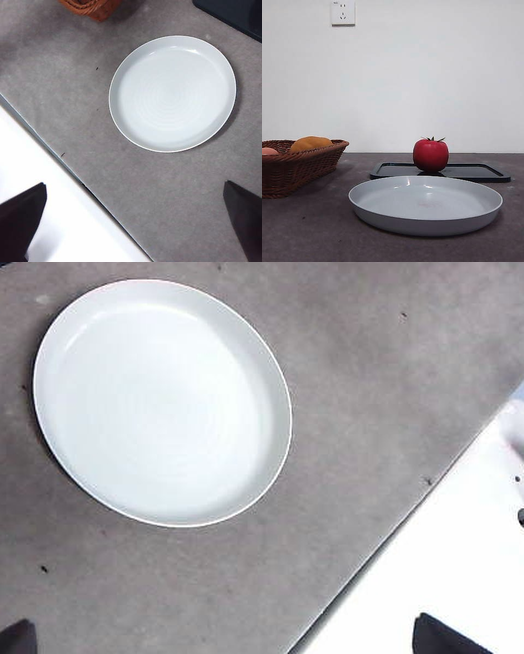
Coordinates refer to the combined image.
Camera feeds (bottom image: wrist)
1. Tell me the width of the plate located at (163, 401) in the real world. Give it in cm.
I'd estimate 18.9 centimeters.
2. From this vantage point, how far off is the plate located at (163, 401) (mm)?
Roughly 415 millimeters.
